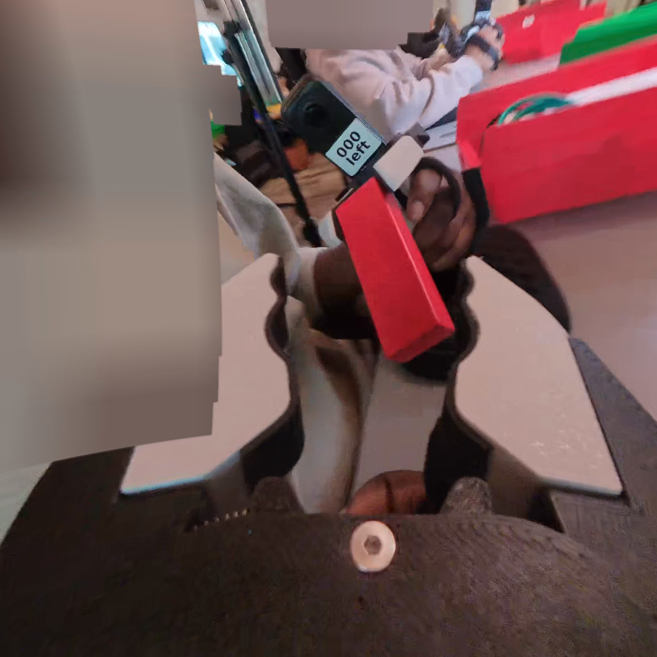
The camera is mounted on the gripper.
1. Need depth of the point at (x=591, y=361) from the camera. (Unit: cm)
Approximately 8 cm.
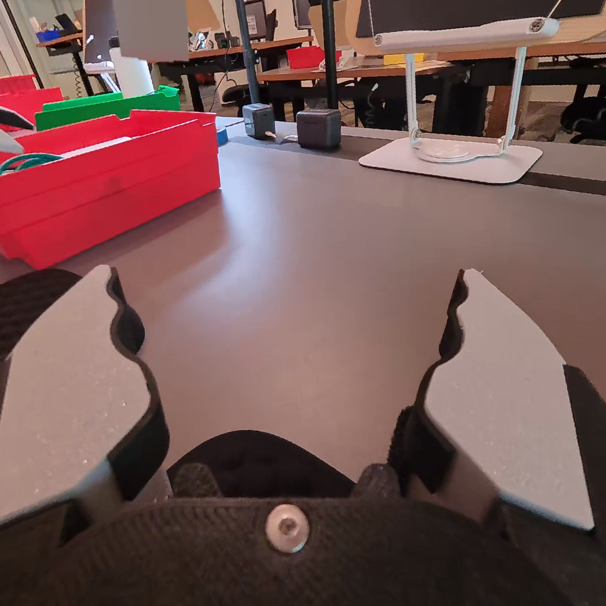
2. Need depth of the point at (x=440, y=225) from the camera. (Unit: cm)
Approximately 38 cm.
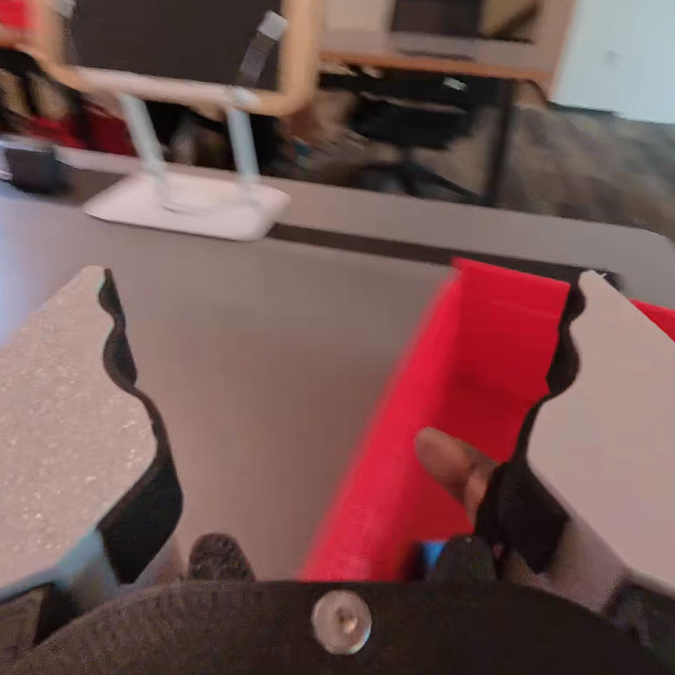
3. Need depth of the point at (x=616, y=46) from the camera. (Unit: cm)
Approximately 377 cm.
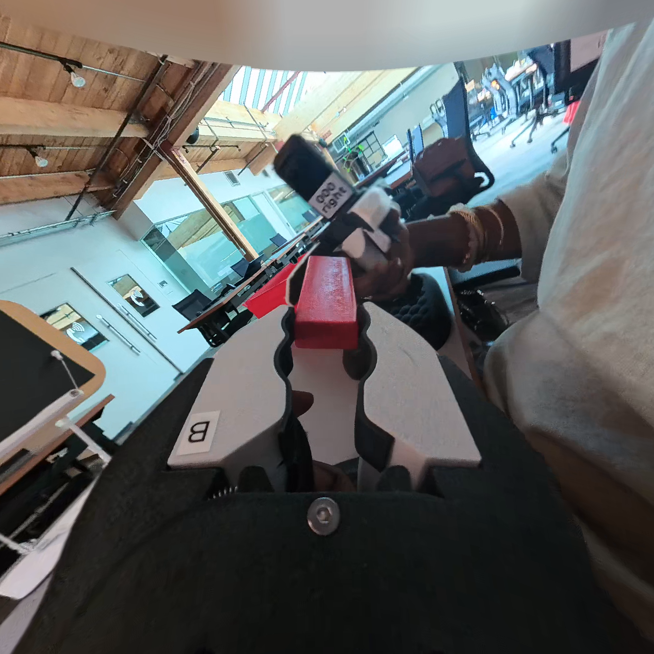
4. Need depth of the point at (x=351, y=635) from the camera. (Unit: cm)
Approximately 4 cm.
